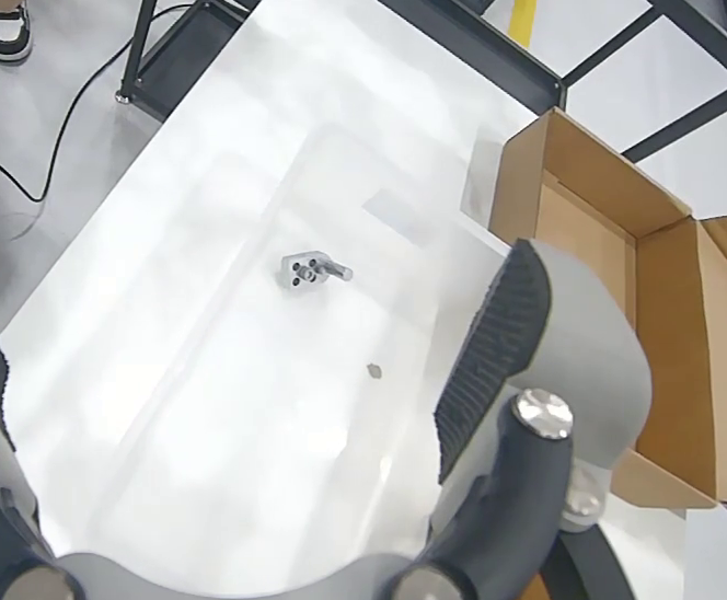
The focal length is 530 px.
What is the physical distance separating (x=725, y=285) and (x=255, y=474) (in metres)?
0.58

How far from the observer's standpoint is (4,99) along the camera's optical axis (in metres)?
0.82

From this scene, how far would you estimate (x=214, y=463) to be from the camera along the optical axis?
329 millimetres

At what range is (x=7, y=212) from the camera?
2.564 feet

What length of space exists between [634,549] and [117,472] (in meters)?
0.42

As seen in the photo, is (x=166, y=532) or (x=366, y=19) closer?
(x=166, y=532)

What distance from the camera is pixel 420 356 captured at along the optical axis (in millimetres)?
438

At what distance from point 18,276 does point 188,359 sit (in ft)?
2.07

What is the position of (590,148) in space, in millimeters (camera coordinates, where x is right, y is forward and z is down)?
(241, 597, -159)

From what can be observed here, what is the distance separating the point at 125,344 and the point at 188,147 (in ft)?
0.51

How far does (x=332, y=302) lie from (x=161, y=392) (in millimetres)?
143

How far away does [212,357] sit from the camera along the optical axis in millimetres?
345

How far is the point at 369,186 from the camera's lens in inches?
16.93

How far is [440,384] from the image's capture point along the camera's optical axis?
0.44 m

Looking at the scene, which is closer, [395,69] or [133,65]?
[395,69]

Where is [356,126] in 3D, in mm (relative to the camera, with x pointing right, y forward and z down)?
(-8, 480, -156)

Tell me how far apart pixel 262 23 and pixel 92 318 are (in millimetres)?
313

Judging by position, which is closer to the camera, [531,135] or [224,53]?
[224,53]

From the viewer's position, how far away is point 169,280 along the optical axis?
34.0 centimetres

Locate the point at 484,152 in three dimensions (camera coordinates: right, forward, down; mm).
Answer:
(124, 567, -149)

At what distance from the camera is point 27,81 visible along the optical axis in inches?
33.59

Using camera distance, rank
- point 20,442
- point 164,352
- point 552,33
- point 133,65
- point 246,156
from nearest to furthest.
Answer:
1. point 20,442
2. point 164,352
3. point 246,156
4. point 133,65
5. point 552,33

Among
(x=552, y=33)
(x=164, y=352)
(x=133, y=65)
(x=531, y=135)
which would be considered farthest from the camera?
(x=552, y=33)
